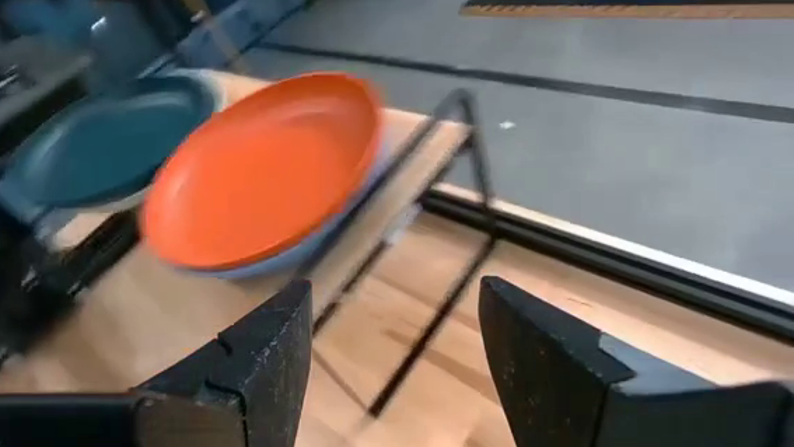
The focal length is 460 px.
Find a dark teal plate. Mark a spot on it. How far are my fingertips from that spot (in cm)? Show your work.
Where the fingertips would meet: at (399, 298), depth ≈ 10.9 cm
Dark teal plate: at (88, 161), depth ≈ 44.4 cm
Forward = object depth - fingertip depth = 44.4 - 10.9 = 33.5 cm
Right of the fingertips ≈ -27.2 cm
Down from the fingertips ≈ -7.6 cm
Distance = √(forward² + right² + down²) = √(33.5² + (-27.2)² + (-7.6)²) = 43.8 cm
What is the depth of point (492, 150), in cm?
175.7
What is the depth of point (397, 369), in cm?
39.6
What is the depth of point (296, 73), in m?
2.703
